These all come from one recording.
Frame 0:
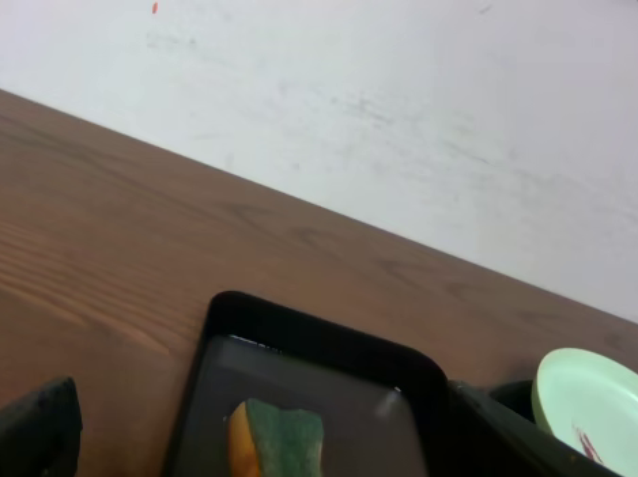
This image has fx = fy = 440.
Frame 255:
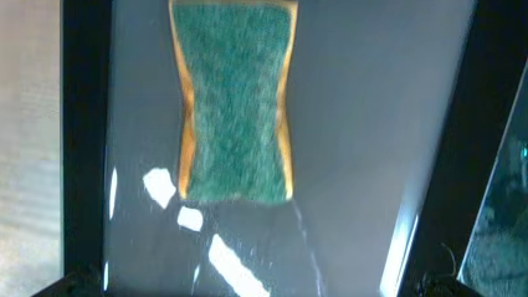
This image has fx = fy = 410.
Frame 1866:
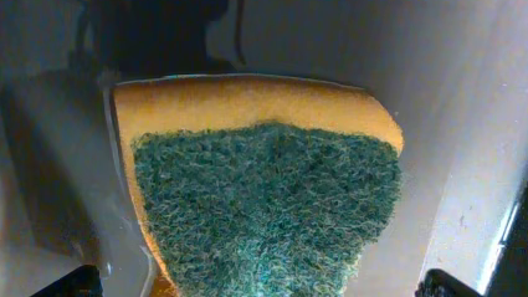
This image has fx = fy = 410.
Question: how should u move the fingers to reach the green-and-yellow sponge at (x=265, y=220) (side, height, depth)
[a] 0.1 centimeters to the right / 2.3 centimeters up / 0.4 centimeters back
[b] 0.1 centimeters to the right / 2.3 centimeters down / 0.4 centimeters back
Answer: a

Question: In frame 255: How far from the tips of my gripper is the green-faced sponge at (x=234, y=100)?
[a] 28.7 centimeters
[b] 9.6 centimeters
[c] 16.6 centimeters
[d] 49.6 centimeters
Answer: b

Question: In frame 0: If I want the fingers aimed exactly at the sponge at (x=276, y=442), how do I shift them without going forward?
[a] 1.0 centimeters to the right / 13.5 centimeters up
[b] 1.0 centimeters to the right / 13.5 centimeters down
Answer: b

